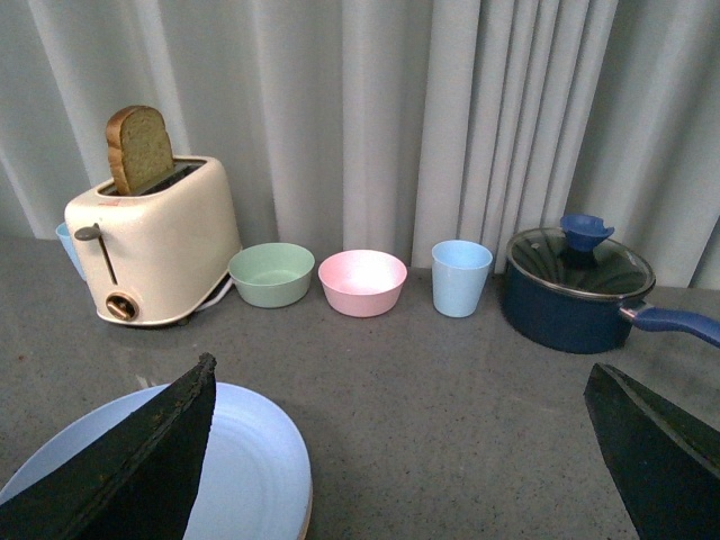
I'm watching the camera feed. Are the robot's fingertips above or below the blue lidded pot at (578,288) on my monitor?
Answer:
Below
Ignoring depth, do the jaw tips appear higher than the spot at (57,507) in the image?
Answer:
Yes
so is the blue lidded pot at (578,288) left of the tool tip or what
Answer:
No
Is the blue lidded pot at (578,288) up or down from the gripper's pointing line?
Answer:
Down
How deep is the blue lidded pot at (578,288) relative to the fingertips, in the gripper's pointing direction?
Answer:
33.4 cm
